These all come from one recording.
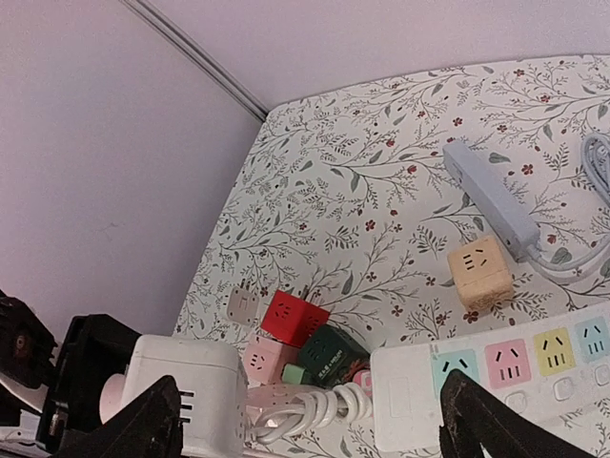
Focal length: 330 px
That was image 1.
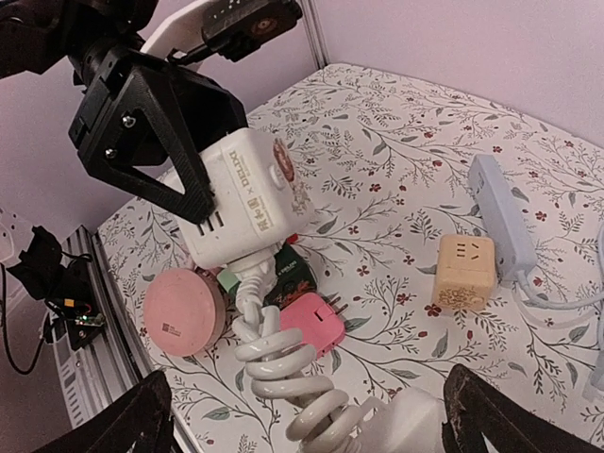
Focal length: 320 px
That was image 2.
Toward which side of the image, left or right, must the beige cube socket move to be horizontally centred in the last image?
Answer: left
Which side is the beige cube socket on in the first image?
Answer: right
